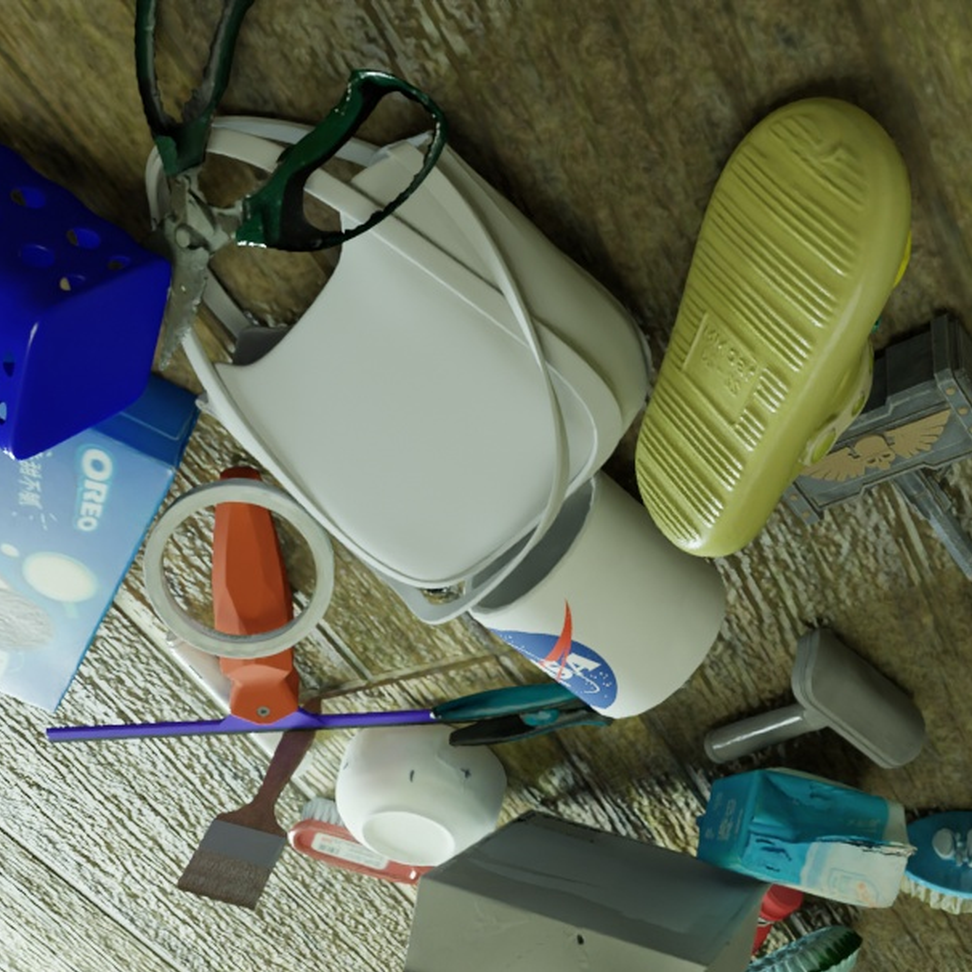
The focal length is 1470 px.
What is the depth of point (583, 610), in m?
0.676
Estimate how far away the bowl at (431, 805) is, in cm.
90.1
